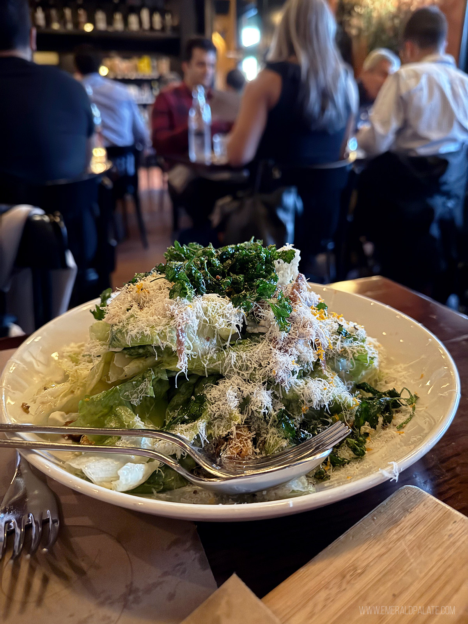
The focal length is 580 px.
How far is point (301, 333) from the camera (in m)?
0.36
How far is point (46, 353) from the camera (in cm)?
39.0
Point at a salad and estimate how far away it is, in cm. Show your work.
Location: (218, 371)
Endpoints: (24, 405), (380, 358)
Apparent size = sqrt((380 - 24)^2 + (405 - 358)^2) = 359 px
True size ≈ 22.0 cm
Depth = focal length * true size / apparent size = 580 * 22.0 / 359 = 35.5 cm
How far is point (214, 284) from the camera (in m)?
0.37
